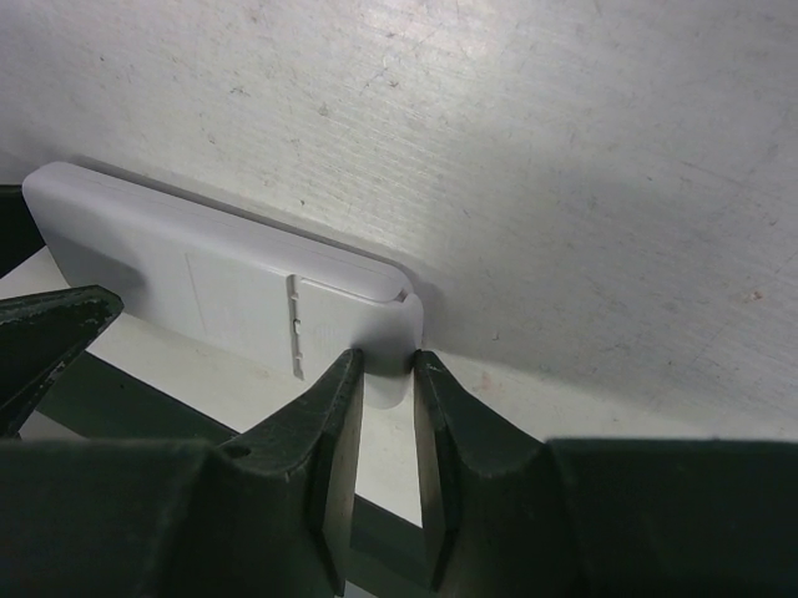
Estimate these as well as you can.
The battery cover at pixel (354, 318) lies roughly 0.8 inches from the fingertips.
